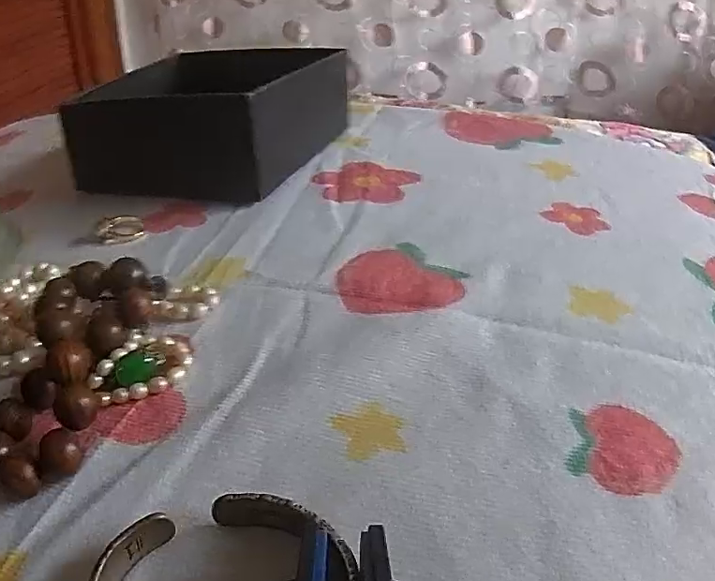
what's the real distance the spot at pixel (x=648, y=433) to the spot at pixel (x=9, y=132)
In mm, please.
Just about 585 millimetres.
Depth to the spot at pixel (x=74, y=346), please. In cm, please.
Around 15.3 centimetres.
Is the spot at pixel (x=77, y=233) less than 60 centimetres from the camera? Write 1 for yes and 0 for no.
1
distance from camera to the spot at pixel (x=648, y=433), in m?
Approximately 0.153 metres.
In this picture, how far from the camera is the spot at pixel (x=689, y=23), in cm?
Approximately 164.6 centimetres.
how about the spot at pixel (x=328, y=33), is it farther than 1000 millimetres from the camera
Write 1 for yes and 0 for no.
1
